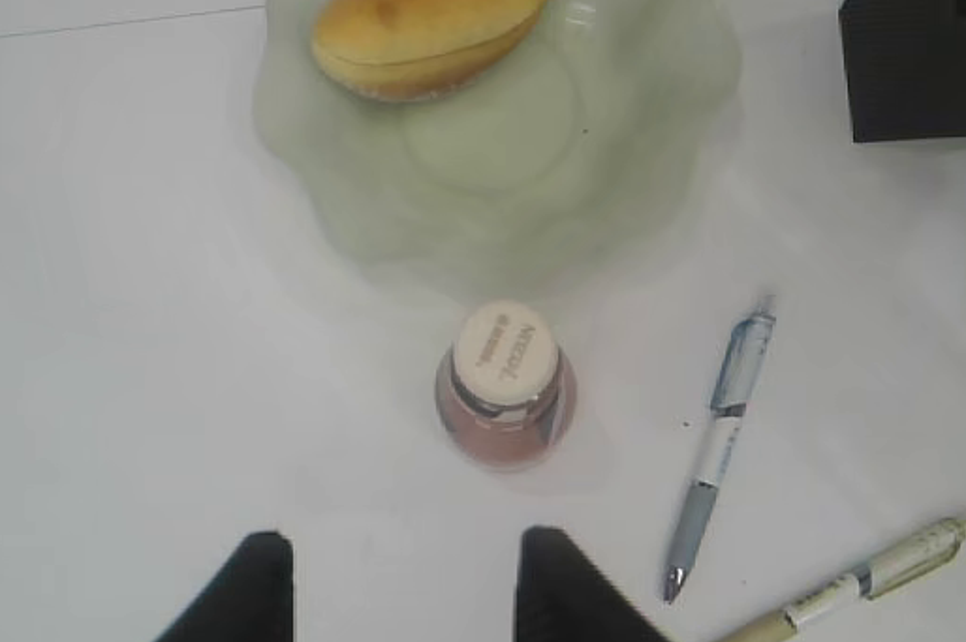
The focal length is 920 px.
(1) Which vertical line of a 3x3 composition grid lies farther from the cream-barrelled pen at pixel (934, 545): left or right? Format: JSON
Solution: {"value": "left"}
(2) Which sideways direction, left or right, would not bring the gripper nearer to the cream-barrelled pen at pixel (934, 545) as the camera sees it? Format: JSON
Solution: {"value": "left"}
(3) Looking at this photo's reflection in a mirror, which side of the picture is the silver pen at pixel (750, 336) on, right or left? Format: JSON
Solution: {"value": "left"}
